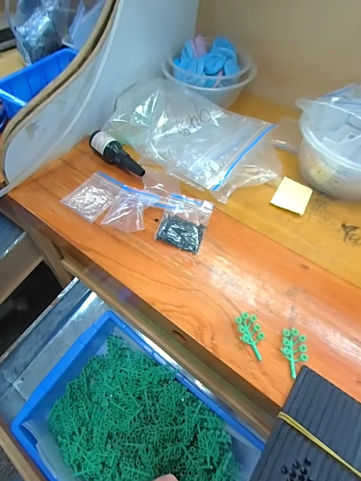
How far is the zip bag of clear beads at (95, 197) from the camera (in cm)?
32.6
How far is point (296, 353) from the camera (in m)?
0.224
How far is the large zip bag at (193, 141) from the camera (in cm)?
34.6
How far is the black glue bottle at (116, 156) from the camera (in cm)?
34.8
